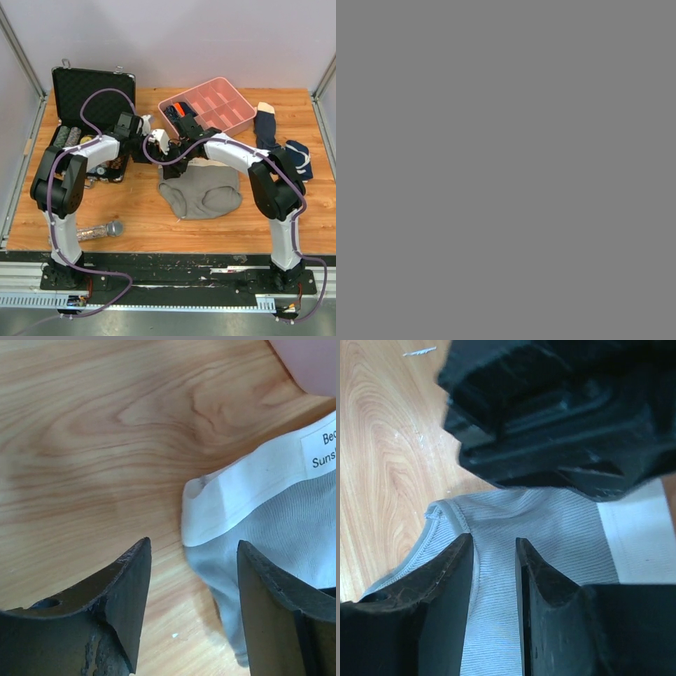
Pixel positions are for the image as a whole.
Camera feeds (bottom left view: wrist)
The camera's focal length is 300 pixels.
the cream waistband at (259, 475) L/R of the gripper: right
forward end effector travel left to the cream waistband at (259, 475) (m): 0.051
